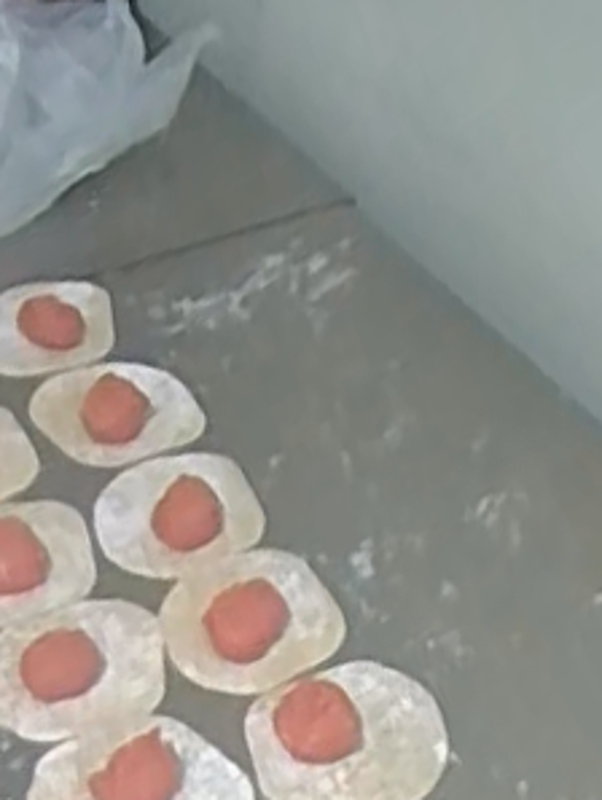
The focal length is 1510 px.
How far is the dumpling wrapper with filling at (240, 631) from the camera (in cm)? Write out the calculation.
Edges: (160, 625), (345, 625)
True size ≈ 8.7 cm
Size in pixels = 345 − 160 = 185 px
Depth = focal length × true size / size in pixels = 1510 × 8.7 / 185 = 71.0 cm
